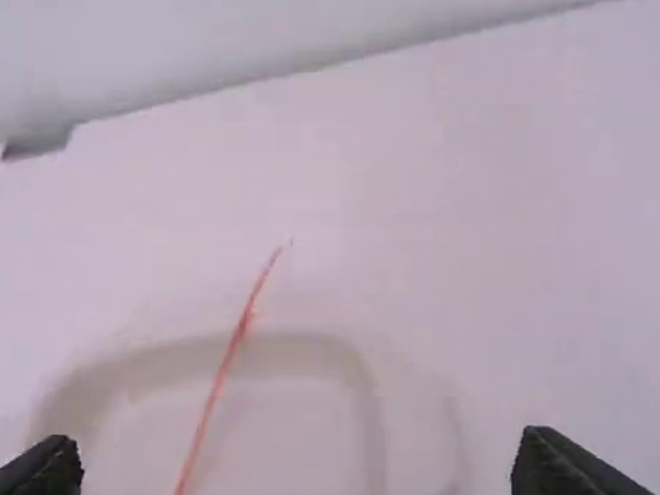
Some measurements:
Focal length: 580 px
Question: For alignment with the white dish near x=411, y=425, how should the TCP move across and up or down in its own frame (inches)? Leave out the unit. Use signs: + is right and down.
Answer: 2.1, 4.7

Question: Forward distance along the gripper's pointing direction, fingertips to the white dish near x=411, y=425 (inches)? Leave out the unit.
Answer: 5.5

